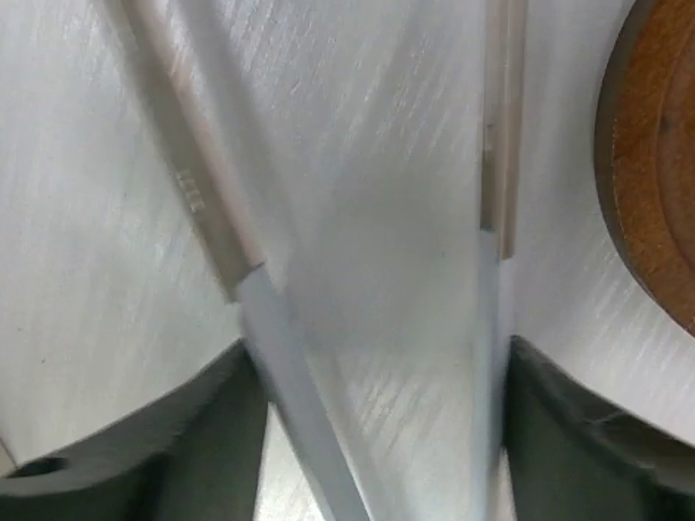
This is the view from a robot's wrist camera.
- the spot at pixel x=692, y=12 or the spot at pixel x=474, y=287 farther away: the spot at pixel x=474, y=287
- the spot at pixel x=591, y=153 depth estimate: 13.3cm
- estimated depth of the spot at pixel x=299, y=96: 13.5cm
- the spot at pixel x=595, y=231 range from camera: 13.9cm
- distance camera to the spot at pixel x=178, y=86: 13.6cm
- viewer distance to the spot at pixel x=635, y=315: 14.4cm
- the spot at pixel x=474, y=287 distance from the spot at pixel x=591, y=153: 3.9cm
